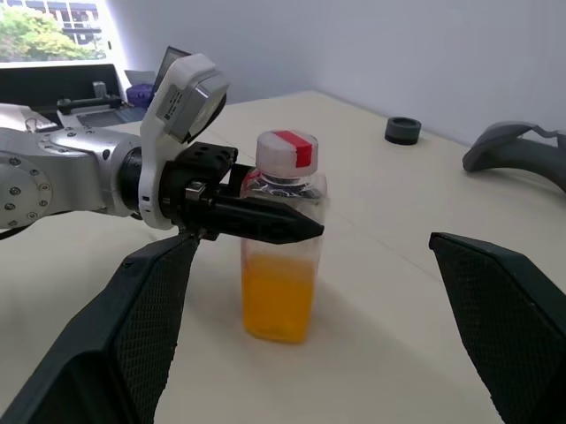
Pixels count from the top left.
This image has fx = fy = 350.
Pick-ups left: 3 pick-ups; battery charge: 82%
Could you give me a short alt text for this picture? A robot arm's gripper holds a clear bottle of orange liquid on a pale table.
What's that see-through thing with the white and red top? A plastic bottle
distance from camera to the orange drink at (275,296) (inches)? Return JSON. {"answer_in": 10.0}
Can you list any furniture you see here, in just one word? Table
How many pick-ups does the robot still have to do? 3 pick-ups
